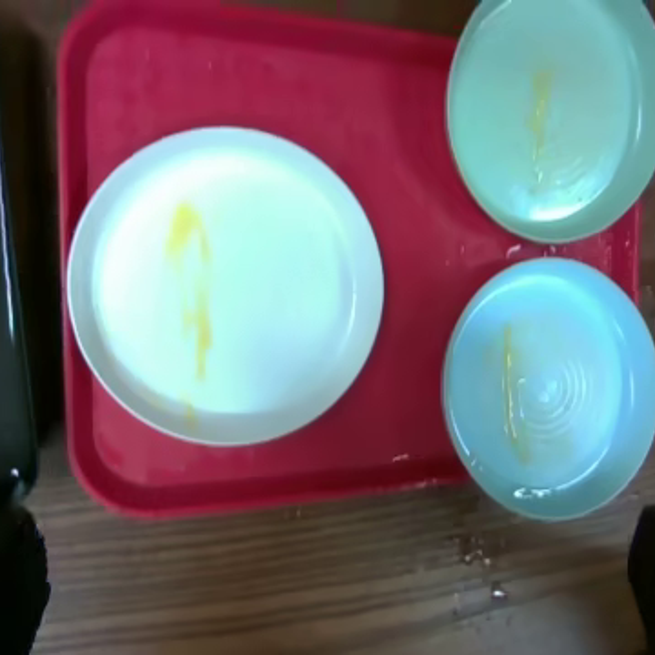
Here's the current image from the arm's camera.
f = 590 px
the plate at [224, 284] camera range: 0.361 m.
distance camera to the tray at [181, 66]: 0.345 m.
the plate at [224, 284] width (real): 0.188 m.
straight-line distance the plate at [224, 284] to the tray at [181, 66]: 0.130 m.
